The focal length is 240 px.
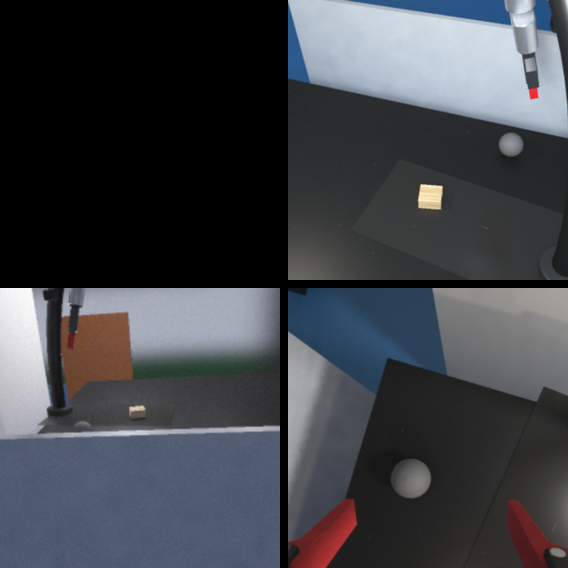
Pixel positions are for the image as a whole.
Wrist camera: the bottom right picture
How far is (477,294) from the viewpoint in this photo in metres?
0.518

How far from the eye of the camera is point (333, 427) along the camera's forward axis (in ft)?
2.319

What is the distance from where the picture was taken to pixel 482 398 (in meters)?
0.368

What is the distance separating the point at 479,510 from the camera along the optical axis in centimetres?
34.7

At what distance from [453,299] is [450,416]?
1.072ft

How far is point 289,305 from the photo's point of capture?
1.481 m

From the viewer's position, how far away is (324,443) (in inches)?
26.94

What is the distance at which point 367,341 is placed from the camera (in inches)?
54.76

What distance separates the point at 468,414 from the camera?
36.8 centimetres

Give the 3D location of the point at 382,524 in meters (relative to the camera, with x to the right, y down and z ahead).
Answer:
(-0.071, 0.154, 0.365)

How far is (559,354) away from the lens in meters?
0.614

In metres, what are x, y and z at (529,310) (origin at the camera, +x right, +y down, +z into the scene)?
(0.209, -0.235, 0.506)

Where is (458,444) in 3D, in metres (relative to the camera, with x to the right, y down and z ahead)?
(0.049, 0.027, 0.364)
